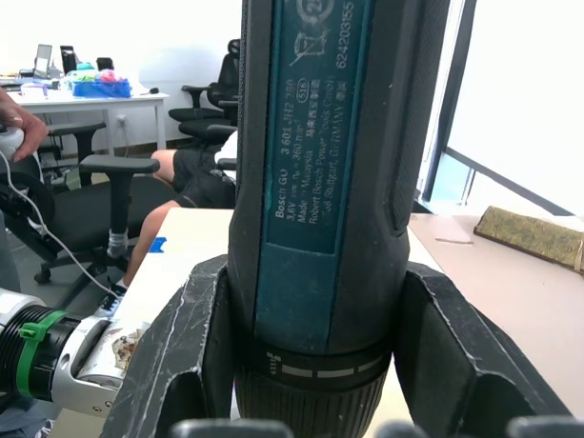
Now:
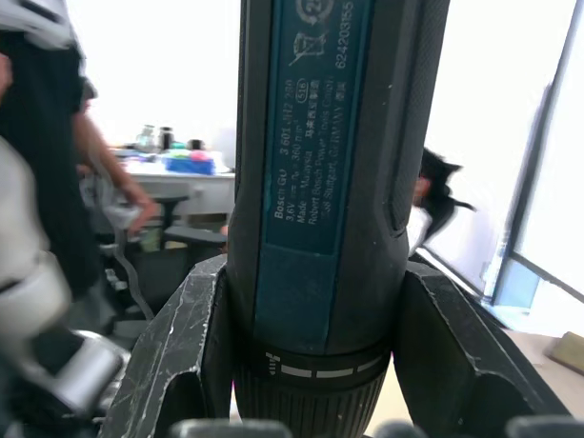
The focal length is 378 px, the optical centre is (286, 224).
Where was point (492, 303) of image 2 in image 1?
[428, 199]
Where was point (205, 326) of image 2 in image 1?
on the gripper
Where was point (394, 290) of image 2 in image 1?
on the gripper
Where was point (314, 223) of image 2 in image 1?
moved
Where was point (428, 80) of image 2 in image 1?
on the gripper
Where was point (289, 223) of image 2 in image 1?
moved
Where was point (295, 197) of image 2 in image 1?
moved
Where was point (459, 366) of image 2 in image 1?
on the gripper
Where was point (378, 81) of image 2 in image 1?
on the gripper
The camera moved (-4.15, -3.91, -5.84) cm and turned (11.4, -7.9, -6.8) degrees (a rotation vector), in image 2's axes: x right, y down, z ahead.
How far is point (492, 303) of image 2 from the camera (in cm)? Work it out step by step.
In image 1: (428, 199)
Lens distortion: small
Without the rotation = (428, 199) rotated by (-11.4, 7.9, 6.8) degrees = (491, 297)
Parallax in y = 297 − 303 = -6 px, too small to triangulate
Depth ≈ 153.0 cm
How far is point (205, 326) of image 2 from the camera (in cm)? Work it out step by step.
In image 1: it moves with the camera, so can't triangulate
Depth ≈ 6.2 cm
